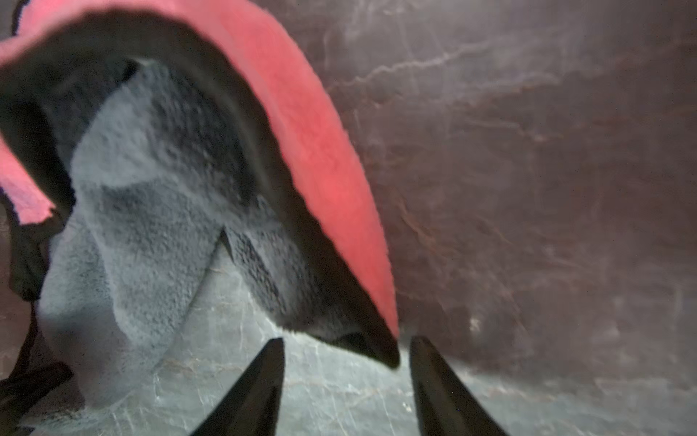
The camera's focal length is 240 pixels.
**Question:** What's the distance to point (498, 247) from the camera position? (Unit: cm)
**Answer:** 8.9cm

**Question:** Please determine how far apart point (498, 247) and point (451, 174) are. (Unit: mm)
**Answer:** 30mm

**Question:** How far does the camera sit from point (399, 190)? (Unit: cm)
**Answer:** 9.5cm

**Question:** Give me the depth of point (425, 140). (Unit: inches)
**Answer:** 3.5in

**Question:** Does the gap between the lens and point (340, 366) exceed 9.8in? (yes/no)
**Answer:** No

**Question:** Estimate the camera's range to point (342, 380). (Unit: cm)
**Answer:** 11.7cm

